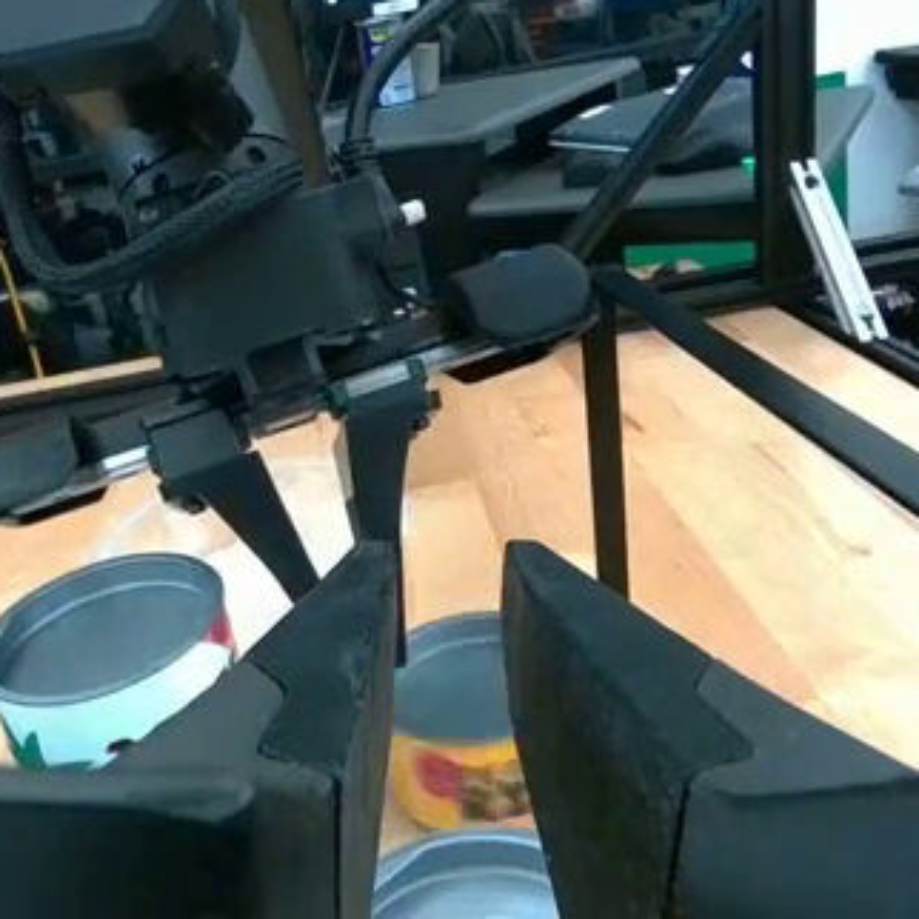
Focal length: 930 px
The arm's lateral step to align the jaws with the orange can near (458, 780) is 18 mm to the right.
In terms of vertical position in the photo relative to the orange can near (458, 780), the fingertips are further up.
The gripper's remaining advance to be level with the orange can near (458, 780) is 112 mm.
